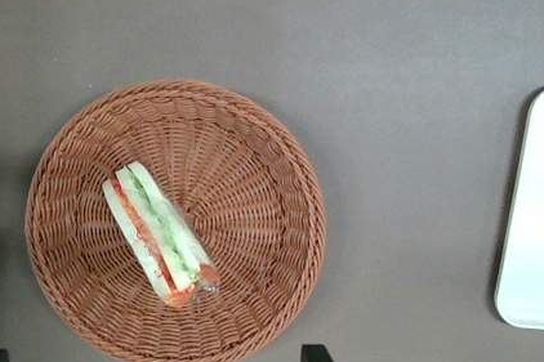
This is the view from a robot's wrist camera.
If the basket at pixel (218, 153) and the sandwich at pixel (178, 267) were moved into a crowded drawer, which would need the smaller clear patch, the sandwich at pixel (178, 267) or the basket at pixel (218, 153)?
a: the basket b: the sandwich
b: the sandwich
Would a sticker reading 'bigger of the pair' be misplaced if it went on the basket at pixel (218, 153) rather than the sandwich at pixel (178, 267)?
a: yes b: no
b: no
